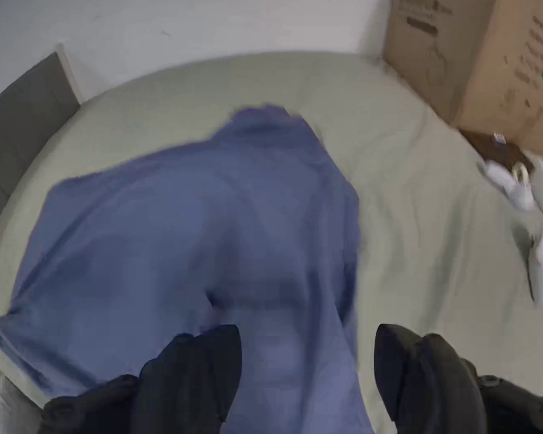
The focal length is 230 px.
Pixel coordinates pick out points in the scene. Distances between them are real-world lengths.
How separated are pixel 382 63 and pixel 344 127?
606 mm

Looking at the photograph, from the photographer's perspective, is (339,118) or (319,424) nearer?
(319,424)

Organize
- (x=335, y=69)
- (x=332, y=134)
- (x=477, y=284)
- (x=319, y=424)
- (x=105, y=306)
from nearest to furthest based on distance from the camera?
(x=319, y=424) < (x=477, y=284) < (x=105, y=306) < (x=332, y=134) < (x=335, y=69)

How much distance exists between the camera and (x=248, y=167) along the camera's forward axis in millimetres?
362

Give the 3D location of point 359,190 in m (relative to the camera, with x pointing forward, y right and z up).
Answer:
(0.316, 0.126, 0.039)

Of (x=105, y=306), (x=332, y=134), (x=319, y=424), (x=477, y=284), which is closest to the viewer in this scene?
(x=319, y=424)

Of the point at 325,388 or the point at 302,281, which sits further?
the point at 302,281

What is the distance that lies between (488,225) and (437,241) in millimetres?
123

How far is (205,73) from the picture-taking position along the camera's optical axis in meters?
0.694

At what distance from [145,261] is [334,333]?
0.250m

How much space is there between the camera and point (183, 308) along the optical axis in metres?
0.237

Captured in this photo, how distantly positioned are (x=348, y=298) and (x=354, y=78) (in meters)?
0.634

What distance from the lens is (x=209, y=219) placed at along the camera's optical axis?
12.18 inches

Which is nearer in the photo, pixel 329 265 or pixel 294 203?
pixel 329 265

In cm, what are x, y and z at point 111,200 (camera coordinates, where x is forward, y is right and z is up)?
(36.1, -29.2, 3.4)

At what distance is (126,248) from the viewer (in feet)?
0.972

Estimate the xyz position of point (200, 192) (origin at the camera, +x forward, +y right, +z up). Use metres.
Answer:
(0.342, -0.108, 0.038)

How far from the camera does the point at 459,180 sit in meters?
0.320

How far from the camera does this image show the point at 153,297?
0.249m

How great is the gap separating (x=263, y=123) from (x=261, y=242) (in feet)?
0.802

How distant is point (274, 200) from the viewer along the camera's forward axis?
31.7 centimetres

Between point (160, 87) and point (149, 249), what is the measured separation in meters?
0.671

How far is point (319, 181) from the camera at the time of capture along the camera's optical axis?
1.090ft
